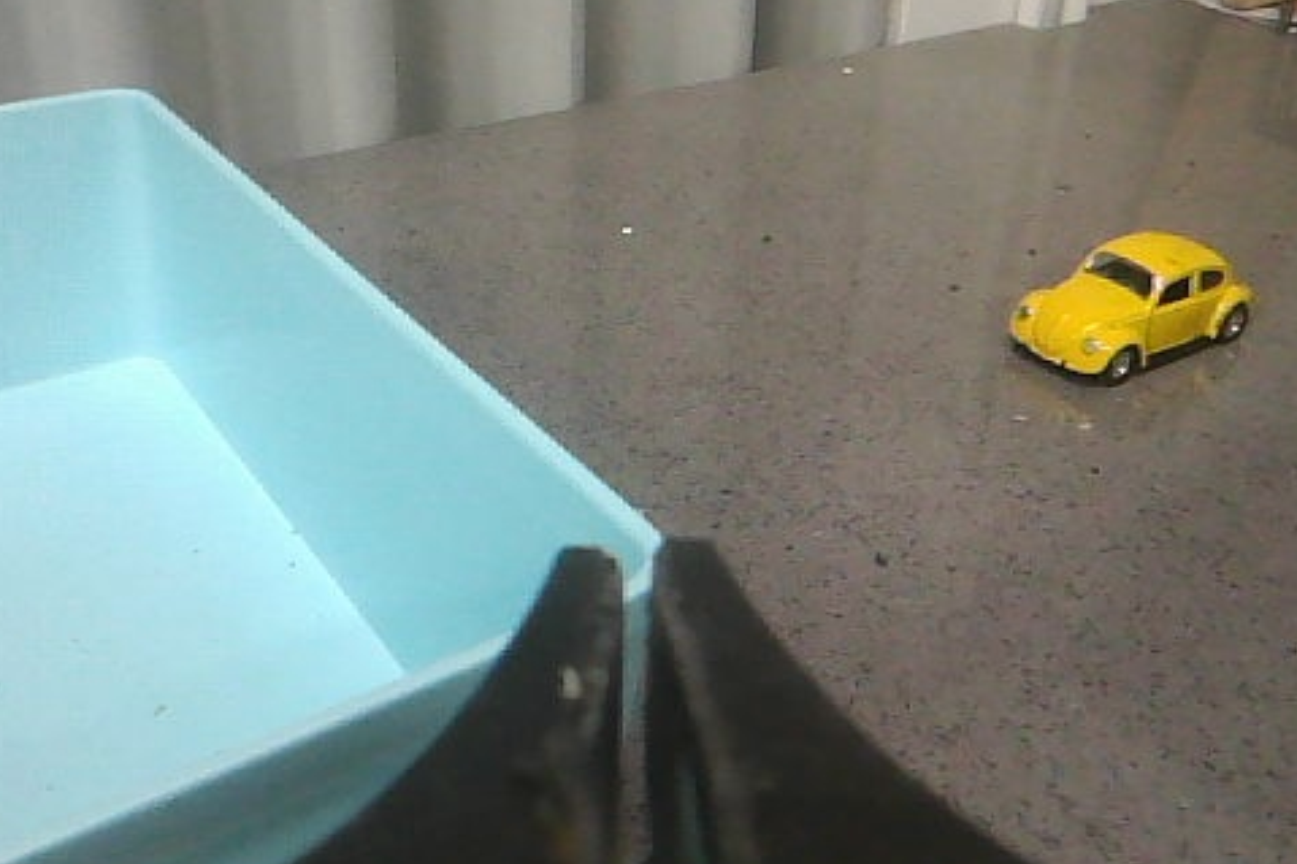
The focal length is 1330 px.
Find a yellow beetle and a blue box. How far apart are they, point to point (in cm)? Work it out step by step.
Yellow beetle: at (1152, 291), depth ~ 51.7 cm
Blue box: at (147, 521), depth ~ 40.0 cm
Offset in the image plane ~ 35.2 cm
Depth offset = 51.7 - 40.0 = 11.7 cm
Distance = sqrt(offset in the image plane**2 + depth offset**2) = sqrt(35.2**2 + 11.7**2) = 37.1 cm
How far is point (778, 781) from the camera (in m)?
0.074
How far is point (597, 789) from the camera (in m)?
0.075
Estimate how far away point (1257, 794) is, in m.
0.335
